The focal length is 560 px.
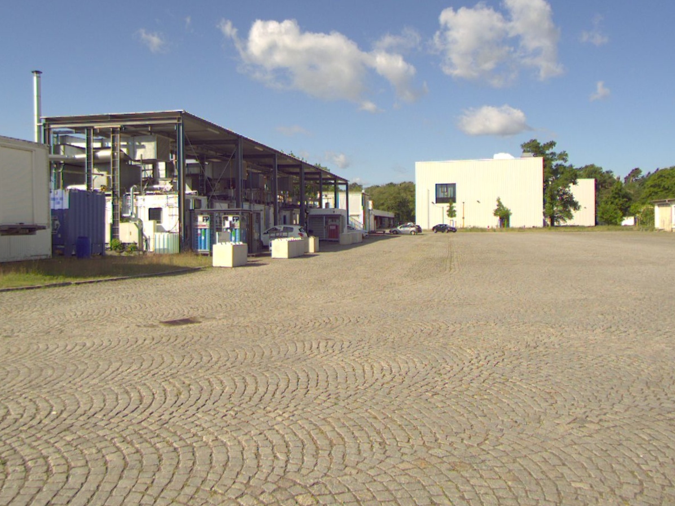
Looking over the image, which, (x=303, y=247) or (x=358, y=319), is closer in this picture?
(x=358, y=319)

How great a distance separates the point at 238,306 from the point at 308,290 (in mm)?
2607

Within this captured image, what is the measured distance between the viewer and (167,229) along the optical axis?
25.9m

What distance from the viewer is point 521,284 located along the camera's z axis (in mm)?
13013

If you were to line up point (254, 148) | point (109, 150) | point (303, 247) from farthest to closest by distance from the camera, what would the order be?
point (254, 148)
point (303, 247)
point (109, 150)

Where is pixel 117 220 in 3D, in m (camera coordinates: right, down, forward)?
(-11.19, -1.56, 27.04)

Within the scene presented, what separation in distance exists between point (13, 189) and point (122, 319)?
310 inches

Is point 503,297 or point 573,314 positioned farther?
point 503,297

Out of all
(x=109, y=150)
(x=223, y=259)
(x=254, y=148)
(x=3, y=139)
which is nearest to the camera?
(x=3, y=139)

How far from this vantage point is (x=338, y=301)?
1035cm

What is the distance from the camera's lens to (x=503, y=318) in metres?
8.65

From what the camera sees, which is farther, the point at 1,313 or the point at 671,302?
the point at 671,302

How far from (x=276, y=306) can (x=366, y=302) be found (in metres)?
1.67

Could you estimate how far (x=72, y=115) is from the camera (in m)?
27.2

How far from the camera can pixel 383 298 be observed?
36.0 ft

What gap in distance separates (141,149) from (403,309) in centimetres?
2206

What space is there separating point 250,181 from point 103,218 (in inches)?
708

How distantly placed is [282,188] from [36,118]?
34.7 metres

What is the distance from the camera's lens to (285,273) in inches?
637

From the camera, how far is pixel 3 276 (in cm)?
1339

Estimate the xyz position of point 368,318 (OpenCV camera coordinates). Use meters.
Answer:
(0.44, 0.96, 8.71)

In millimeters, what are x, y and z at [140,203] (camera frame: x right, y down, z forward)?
(-10113, -2422, 27360)

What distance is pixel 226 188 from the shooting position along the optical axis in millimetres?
39196
